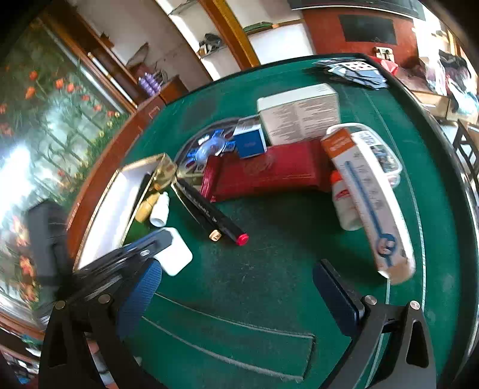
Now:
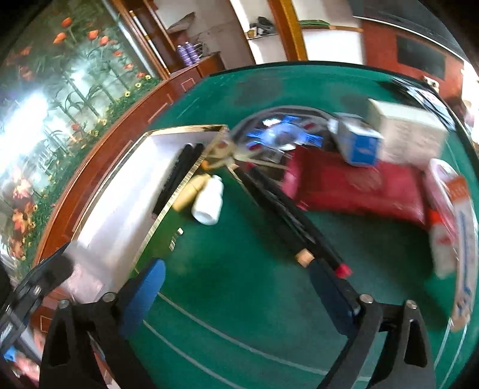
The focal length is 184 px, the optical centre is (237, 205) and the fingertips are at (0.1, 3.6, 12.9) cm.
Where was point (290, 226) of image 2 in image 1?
[204, 216]
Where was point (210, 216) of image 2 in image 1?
[161, 221]
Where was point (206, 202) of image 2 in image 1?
[156, 212]
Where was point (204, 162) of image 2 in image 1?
[155, 184]
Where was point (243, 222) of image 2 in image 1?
[180, 220]
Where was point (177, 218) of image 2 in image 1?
[143, 228]
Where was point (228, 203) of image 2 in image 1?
[172, 210]
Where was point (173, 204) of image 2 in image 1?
[135, 217]
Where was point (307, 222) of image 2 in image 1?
[213, 209]
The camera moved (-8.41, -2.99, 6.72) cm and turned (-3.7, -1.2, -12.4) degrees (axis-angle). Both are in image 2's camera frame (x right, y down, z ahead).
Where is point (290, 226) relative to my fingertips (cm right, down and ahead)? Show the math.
Match in image 1: (204, 216)
Lens distortion: small
Corrected for the turn = (204, 216) rotated by (3.7, 1.2, 12.4) degrees = (208, 197)
Parallax in x = 208 − 290 = -82 px
Pixels from centre = 208 − 237 = -29 px
Depth = (focal length × move right − pixels from centre × move ahead) / parallax = (184 × (-8.41) − (-29) × 6.72) / (-82) = (-1547.44 − (-194.88)) / (-82) = -1352.56 / (-82) = 16.5 cm
Right of the camera ≈ 4.9 cm
Down from the camera ≈ 2.0 cm
Offset = (right, down, depth) − fingertips = (4.9, 2.0, 16.5) − (0.1, 3.6, 12.9) = (4.8, -1.6, 3.6) cm
Would closing now pinch that exact spot? no
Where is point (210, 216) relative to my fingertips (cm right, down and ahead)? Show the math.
Match in image 1: (161, 221)
Lens distortion: too large to triangulate
Depth ≈ 20.1 cm
Right of the camera = (x − centre x) × depth / focal length = (210 − 237) × 20.1 / 184 = -2.9 cm
Down from the camera = (y − centre y) × depth / focal length = (216 − 205) × 20.1 / 184 = 1.2 cm
Offset = (right, down, depth) − fingertips = (-2.9, 1.2, 20.1) − (0.1, 3.6, 12.9) = (-3.0, -2.4, 7.2) cm
Would closing now pinch that exact spot? no
